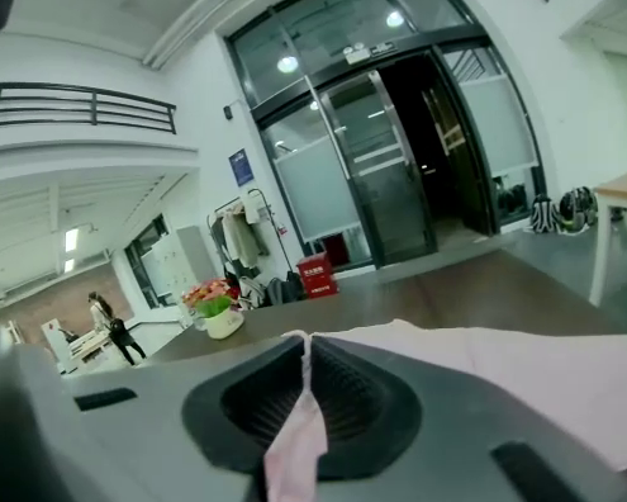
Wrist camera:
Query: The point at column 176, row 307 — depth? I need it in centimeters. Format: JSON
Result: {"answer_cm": 425.2}
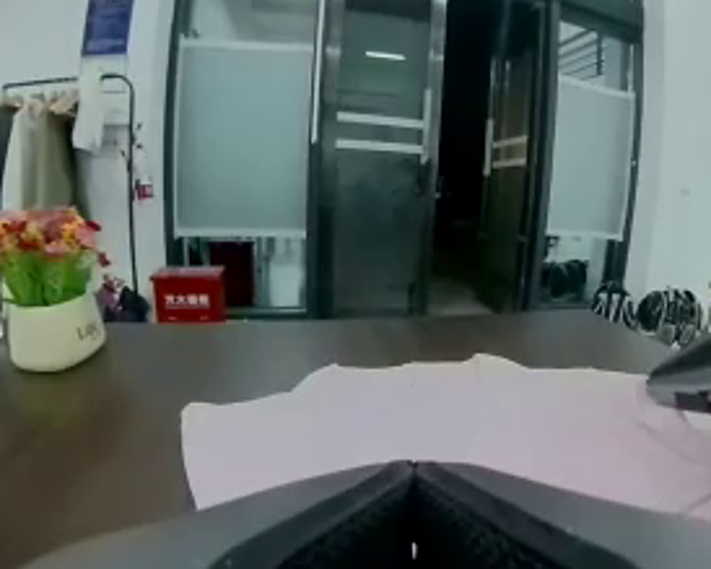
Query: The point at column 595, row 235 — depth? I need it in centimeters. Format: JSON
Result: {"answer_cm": 284.6}
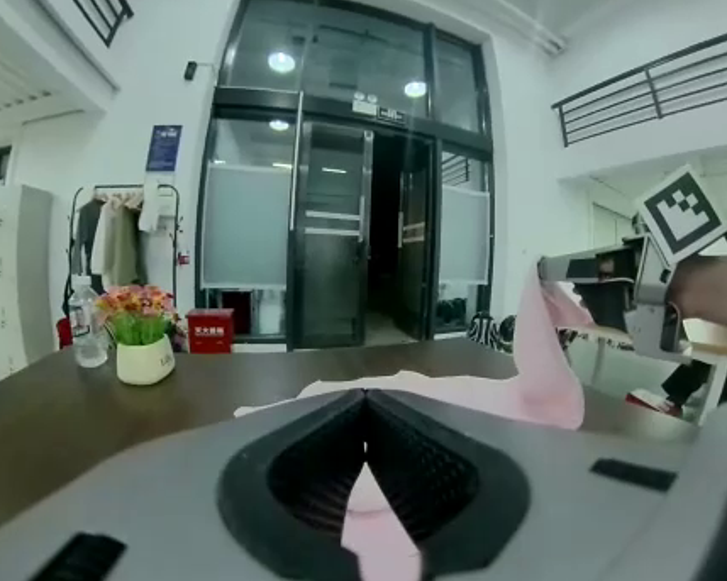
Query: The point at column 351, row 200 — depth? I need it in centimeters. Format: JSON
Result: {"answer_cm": 258.5}
